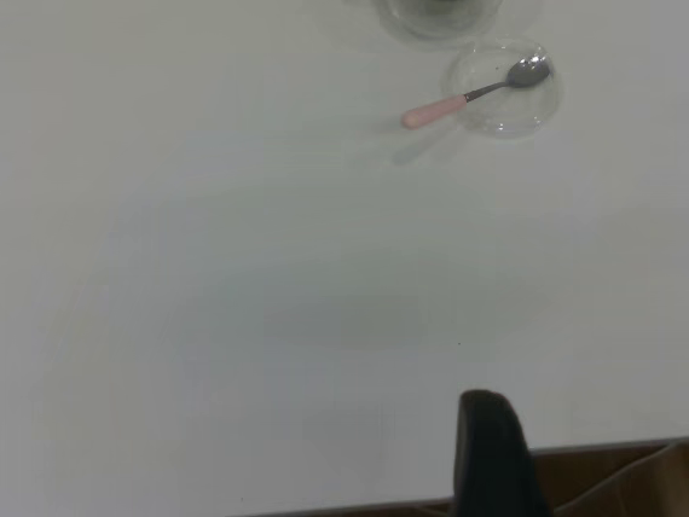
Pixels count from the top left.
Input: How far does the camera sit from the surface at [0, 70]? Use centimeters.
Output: Roughly 60.6 cm from the viewpoint.
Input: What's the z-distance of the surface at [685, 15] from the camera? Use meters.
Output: Roughly 0.605 m from the viewpoint.
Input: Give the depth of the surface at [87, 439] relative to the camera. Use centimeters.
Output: Depth: 47.4 cm.
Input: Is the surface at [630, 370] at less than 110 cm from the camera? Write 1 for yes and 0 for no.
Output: 1
